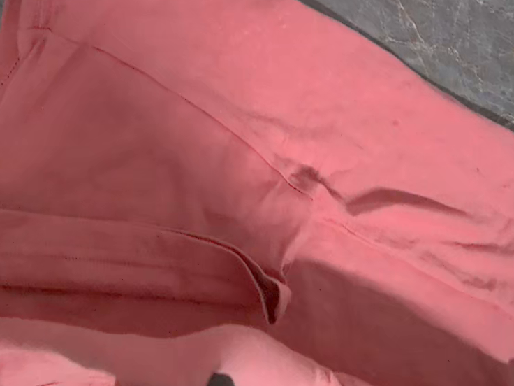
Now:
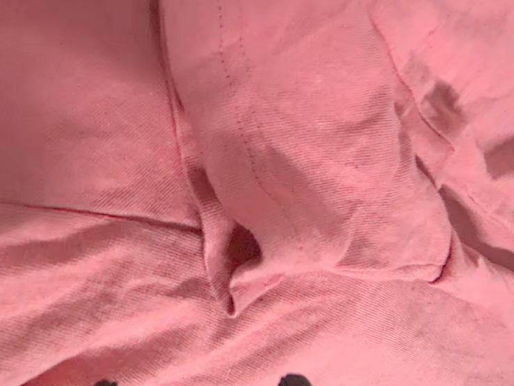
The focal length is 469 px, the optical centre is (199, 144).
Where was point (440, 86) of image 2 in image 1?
[303, 168]
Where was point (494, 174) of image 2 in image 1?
[353, 212]
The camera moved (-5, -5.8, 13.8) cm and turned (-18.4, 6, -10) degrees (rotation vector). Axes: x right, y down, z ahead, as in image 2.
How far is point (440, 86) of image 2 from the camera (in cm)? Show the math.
In image 1: (303, 168)
Lens distortion: small
With the camera's turn undone = (303, 168) rotated by (18.4, -6, 10) degrees = (262, 30)
Shift in x = 262 − 440 = -178 px
Pixels from centre = 262 − 199 = 63 px
Depth = (focal length × move right − pixels from centre × move ahead) / shift = (469 × (-5) − 63 × 13.8) / (-178) = (-2345 − 869.4) / (-178) = -3214.4 / (-178) = 18.1 cm
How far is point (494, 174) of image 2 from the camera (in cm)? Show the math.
In image 1: (353, 212)
Lens distortion: small
With the camera's turn undone = (353, 212) rotated by (18.4, -6, 10) degrees = (299, 82)
Shift in x = 299 − 494 = -195 px
Pixels from centre = 299 − 199 = 100 px
Depth = (focal length × move right − pixels from centre × move ahead) / shift = (469 × (-5) − 100 × 13.8) / (-195) = (-2345 − 1380) / (-195) = -3725 / (-195) = 19.1 cm
